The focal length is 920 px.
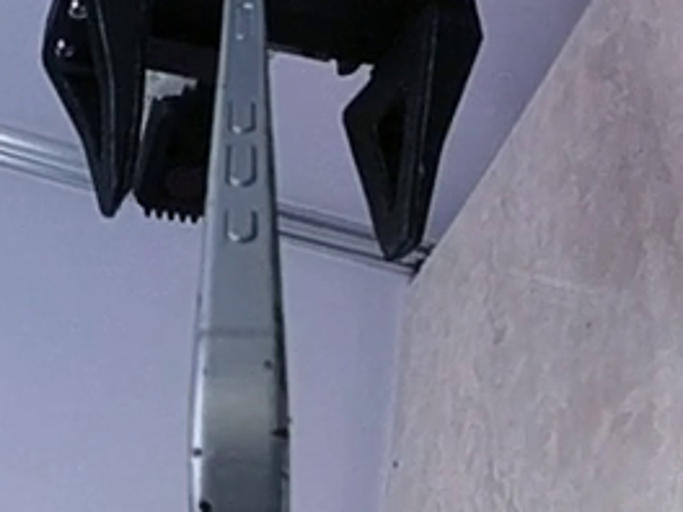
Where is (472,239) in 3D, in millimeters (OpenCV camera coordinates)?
(110, -13, 772)

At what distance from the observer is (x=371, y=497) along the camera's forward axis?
33.10 inches

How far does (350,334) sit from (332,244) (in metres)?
0.11

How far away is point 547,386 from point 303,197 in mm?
466

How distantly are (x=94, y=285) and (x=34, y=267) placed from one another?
0.206ft

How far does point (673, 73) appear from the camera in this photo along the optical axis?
0.48m

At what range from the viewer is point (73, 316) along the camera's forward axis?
86.1 cm

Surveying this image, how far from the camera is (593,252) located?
541mm

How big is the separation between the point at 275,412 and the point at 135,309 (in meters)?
0.83

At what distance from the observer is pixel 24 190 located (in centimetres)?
92.1

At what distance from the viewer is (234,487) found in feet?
0.24

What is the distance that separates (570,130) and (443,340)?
23.5 cm

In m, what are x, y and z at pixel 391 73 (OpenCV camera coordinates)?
(0.017, -0.058, 0.291)

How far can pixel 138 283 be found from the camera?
90.3 centimetres

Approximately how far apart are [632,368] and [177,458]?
0.48 meters

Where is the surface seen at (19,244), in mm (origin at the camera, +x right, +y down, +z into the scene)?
(-323, -7, 885)

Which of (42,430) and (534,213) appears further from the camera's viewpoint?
(42,430)

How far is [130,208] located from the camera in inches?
37.45

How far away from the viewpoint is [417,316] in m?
0.88

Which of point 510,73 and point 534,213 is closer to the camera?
point 534,213
